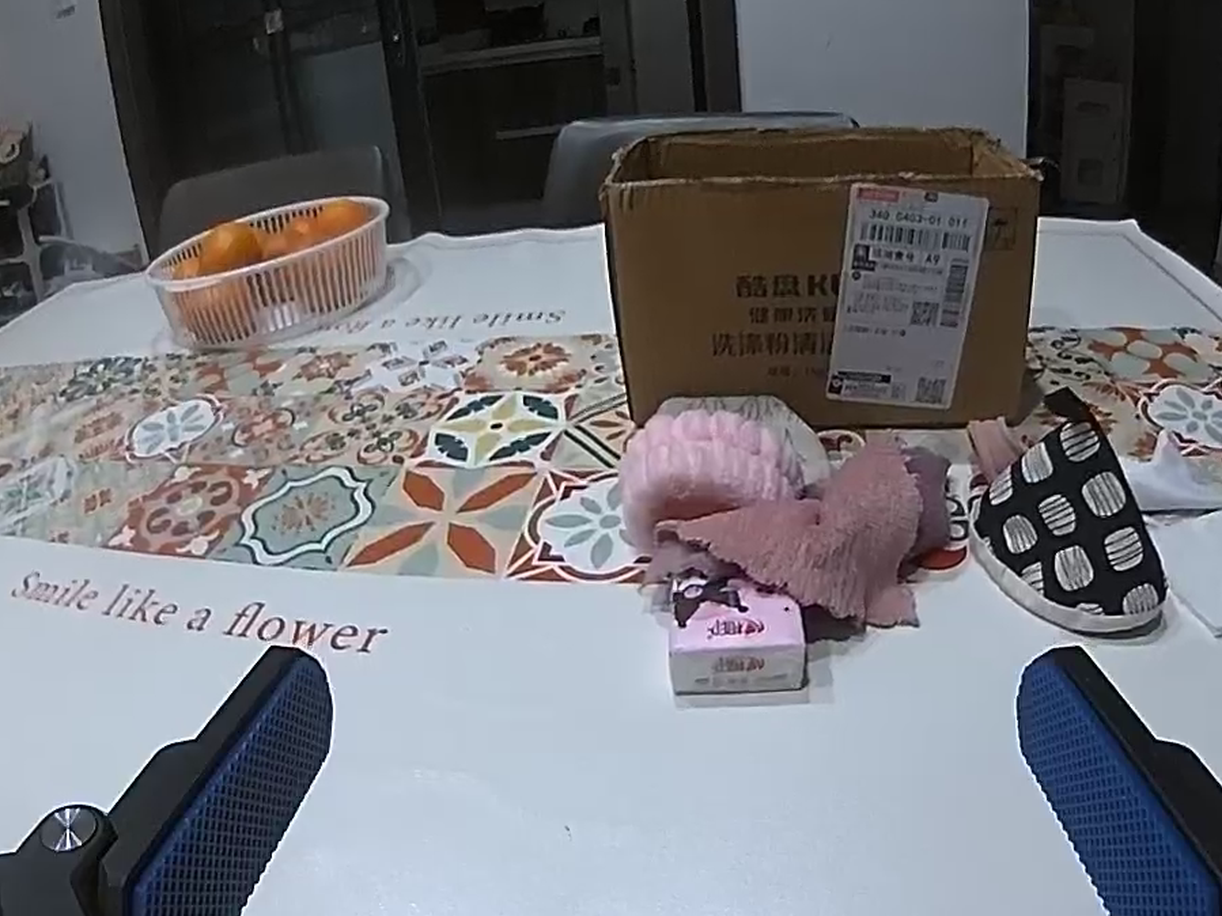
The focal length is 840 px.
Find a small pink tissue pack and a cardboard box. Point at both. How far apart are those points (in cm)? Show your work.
Small pink tissue pack: at (733, 635), depth ≈ 31.0 cm
Cardboard box: at (733, 254), depth ≈ 43.7 cm
Offset across the image ≈ 16.9 cm
Depth offset = 43.7 - 31.0 = 12.7 cm
Straight-line distance = √(offset across the image² + depth offset²) = √(16.9² + 12.7²) = 21.1 cm
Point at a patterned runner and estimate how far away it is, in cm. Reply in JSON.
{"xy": [378, 457], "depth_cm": 50.3}
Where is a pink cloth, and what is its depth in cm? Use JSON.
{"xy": [838, 549], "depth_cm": 33.1}
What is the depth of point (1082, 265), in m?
0.711
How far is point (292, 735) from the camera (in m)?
0.095
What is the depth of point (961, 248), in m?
0.419
